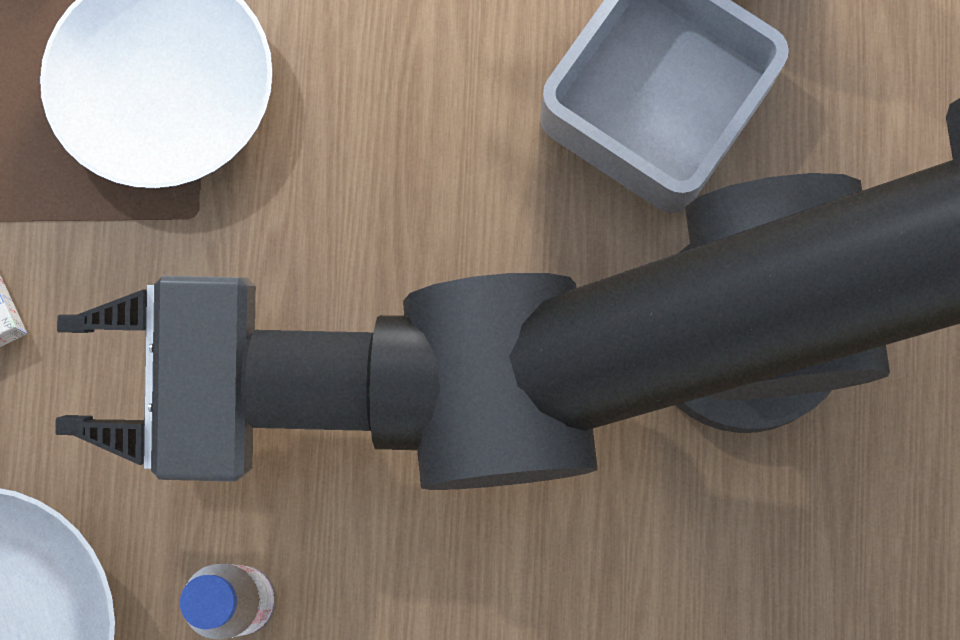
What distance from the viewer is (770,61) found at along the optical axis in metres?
1.00

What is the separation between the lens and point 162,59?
3.383 feet

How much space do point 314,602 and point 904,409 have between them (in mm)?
404

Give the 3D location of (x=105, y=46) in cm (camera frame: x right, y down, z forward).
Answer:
(-25.4, -18.5, 102.8)

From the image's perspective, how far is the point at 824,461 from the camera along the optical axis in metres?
0.99

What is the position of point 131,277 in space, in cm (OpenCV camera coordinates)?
(-23.2, -2.8, 101.1)

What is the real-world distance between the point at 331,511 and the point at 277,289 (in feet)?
0.50

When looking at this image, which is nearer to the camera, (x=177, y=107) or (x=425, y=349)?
(x=425, y=349)

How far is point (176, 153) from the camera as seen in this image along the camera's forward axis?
1.02 meters

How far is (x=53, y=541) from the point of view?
3.145ft

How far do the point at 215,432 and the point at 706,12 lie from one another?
1.408ft

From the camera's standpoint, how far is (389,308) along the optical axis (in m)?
1.01

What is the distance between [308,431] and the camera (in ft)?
3.25

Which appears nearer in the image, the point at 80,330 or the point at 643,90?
the point at 80,330

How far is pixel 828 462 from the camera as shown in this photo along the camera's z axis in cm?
98.7

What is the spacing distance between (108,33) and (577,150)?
32.7 cm
